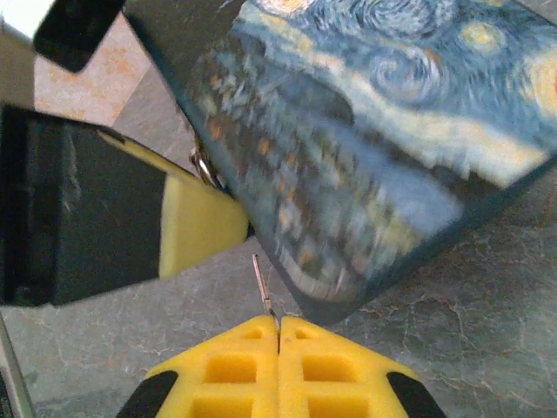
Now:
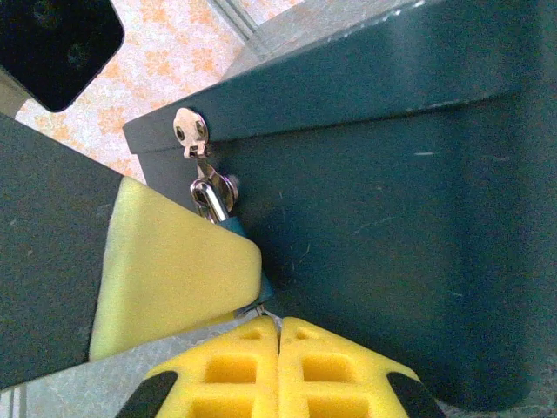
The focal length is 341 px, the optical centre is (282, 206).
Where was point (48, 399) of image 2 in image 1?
[35, 327]
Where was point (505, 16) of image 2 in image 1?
out of view
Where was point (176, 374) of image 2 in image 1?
on the gripper
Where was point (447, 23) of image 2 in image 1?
out of view
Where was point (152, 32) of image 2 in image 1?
out of view
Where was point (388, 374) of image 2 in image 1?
on the gripper
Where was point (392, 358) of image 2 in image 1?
on the gripper
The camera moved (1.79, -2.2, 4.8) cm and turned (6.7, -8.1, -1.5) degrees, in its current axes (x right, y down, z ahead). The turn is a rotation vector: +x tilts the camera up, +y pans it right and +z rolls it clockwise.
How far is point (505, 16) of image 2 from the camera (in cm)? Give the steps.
Match in image 1: out of view, so can't triangulate
Depth ≈ 4.5 cm
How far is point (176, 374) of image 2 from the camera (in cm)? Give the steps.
Match in image 1: it moves with the camera, so can't triangulate
Depth ≈ 6.4 cm
